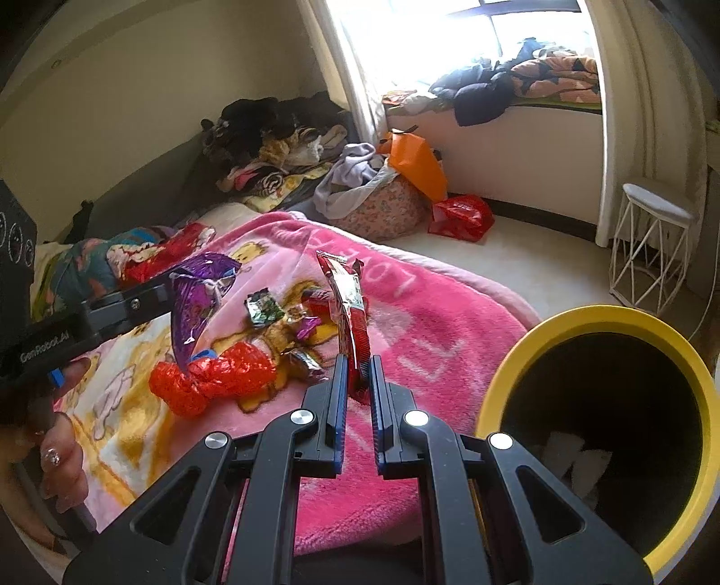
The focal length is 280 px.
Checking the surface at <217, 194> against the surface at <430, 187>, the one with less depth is the surface at <430, 187>.
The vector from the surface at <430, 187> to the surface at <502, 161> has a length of 1.4 ft.
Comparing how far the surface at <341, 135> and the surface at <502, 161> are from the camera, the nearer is the surface at <502, 161>.
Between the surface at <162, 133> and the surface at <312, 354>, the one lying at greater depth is the surface at <162, 133>.
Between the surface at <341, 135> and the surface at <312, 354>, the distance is 5.8 ft.
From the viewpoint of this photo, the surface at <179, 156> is 5.5 ft away.
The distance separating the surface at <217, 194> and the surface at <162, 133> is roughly 2.7 ft.
